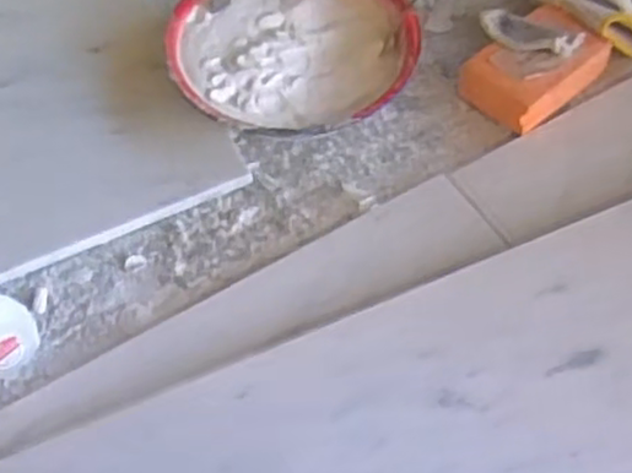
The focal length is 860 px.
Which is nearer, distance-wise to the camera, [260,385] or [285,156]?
[260,385]

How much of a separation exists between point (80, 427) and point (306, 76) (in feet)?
0.86

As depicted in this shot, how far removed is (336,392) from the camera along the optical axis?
467 millimetres

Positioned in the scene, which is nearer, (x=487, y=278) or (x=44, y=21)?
(x=487, y=278)

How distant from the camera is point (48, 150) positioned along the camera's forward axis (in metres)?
0.56

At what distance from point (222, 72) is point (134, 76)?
0.07m

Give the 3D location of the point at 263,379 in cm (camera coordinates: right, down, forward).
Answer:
(-2.9, 7.8, 47.0)

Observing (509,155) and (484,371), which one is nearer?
(484,371)

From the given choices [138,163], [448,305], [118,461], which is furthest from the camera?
[138,163]

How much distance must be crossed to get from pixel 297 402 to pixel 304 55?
23.8cm

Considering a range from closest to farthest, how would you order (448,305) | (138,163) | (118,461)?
(118,461), (448,305), (138,163)

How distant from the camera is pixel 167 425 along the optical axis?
45.7cm

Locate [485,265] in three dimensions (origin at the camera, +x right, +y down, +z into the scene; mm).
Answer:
(99, 17, 506)

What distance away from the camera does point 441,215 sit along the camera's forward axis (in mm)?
531

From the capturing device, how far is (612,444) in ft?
1.48

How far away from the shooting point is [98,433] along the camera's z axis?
45.8cm

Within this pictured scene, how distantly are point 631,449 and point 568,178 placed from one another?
17.9cm

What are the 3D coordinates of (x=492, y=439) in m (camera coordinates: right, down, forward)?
(0.092, 0.106, 0.454)

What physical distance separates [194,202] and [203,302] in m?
0.07

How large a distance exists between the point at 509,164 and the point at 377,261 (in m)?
0.12

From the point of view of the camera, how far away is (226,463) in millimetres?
443

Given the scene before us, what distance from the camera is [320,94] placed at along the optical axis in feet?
1.84

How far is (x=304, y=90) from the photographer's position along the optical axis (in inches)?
22.06
